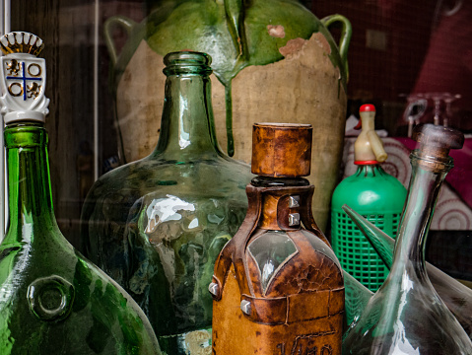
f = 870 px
Prompt: in the picture how much farther away the jug handle @ [343, 36] is than the spot at pixel [299, 222]
Options: 15.7 inches | 31.7 inches
Response: 15.7 inches

Prompt: How far is the green demijohn neck @ [187, 109] from the jug handle @ [343, 36]?
Options: 3.0 inches | 6.3 inches | 1.5 inches | 13.2 inches
Response: 13.2 inches

Prompt: Can you see whether the clear bottle neck @ [418, 215] or the green demijohn neck @ [187, 109] is farther from the camera?
Options: the clear bottle neck | the green demijohn neck
Response: the green demijohn neck

Prompt: What's the 3D distance the spot at pixel [67, 27] to the clear bottle neck @ [418, 215]?
Options: 41.5 inches | 19.6 inches
Response: 19.6 inches

Prompt: For this image, determine the depth of the spot at pixel [326, 57].
Options: 43.4 inches | 102.0 inches | 66.6 inches
Response: 43.4 inches

Prompt: Let me know the depth of the spot at pixel [67, 27].
Options: 41.4 inches | 26.7 inches
Response: 41.4 inches

Prompt: Please tell me the depth of the spot at pixel [392, 160] as seen from the camera.
Options: 86.7 inches | 47.2 inches
Response: 47.2 inches

